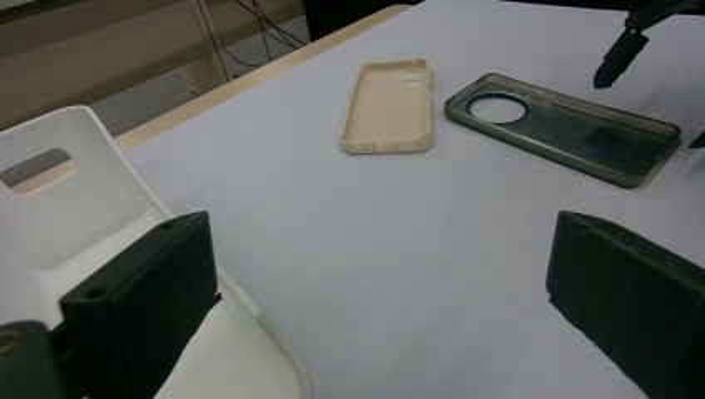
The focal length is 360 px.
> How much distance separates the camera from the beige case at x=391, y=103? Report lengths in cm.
about 38.0 cm
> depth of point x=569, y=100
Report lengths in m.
about 0.335 m
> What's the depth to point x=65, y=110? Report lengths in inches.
about 9.4 in
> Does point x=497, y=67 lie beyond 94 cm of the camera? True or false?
false
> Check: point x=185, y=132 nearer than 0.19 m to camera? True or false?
false
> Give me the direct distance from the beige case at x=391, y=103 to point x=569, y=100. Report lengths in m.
about 0.168 m
